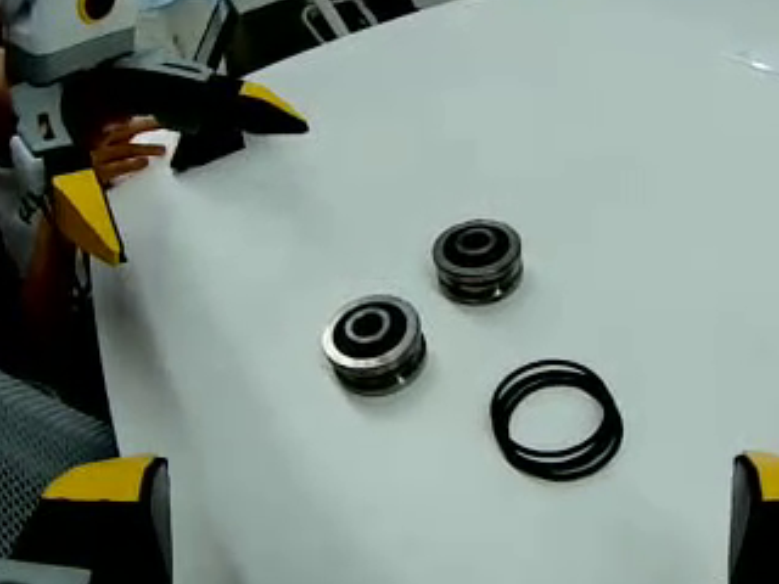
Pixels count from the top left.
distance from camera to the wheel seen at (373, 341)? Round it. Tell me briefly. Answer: I'd say 20 cm.
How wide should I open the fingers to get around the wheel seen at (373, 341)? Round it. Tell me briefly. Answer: About 4 cm across.
